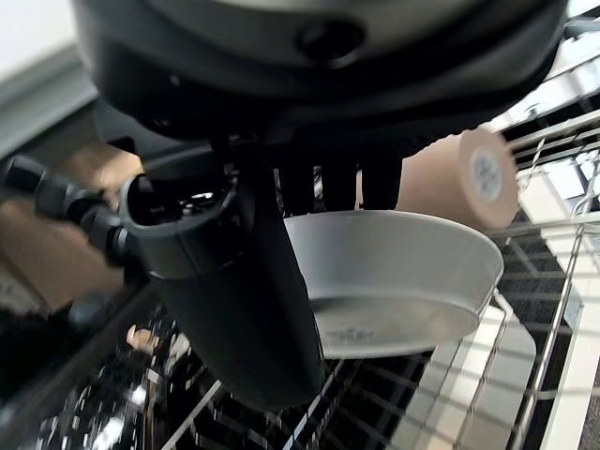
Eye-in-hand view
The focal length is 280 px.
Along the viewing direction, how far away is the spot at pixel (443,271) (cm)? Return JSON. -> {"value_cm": 12.1}
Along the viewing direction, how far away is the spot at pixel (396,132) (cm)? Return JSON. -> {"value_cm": 6.3}
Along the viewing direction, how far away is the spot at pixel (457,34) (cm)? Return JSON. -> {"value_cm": 4.3}
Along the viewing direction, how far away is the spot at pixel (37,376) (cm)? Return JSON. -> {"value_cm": 15.5}
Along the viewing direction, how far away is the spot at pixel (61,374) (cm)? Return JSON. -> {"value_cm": 15.8}
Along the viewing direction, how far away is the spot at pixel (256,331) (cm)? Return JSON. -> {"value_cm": 7.2}
